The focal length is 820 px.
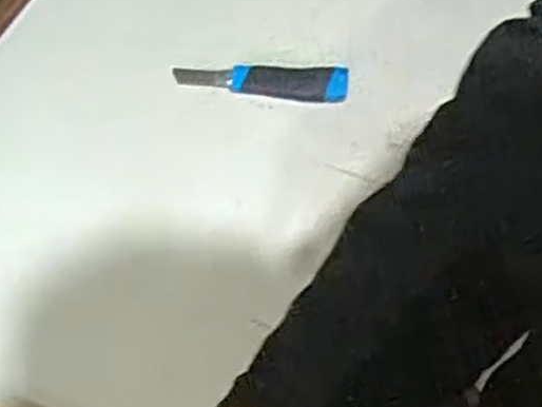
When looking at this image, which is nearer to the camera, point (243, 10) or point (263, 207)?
point (263, 207)

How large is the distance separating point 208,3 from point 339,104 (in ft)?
1.69

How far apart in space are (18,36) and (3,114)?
8.6 cm

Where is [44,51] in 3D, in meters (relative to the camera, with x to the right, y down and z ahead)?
(-0.243, -0.163, 0.877)

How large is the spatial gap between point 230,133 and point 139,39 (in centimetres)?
59.7

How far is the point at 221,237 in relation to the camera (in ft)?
2.71

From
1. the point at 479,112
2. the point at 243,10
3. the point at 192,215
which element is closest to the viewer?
the point at 479,112

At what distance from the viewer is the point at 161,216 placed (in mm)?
847

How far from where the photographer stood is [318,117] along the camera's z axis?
2.804 ft

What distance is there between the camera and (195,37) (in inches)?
54.55

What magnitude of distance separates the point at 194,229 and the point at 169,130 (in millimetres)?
114

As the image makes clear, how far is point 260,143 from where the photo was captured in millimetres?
854

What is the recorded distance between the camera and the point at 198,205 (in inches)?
32.62

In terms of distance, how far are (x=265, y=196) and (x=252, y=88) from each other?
4.54 inches

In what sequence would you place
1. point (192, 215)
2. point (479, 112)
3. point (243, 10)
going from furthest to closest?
point (243, 10), point (192, 215), point (479, 112)

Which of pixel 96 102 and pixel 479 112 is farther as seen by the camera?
pixel 96 102

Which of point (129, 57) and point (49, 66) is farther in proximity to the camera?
point (129, 57)

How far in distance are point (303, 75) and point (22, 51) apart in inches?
11.64

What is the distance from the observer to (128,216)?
873 mm

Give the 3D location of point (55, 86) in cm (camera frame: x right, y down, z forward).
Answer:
(-23.5, -12.6, 88.8)

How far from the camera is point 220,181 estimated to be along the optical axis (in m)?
0.84

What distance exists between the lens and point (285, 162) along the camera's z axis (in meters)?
0.84

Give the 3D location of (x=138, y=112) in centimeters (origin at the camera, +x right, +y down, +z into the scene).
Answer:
(-14.1, -9.7, 87.3)
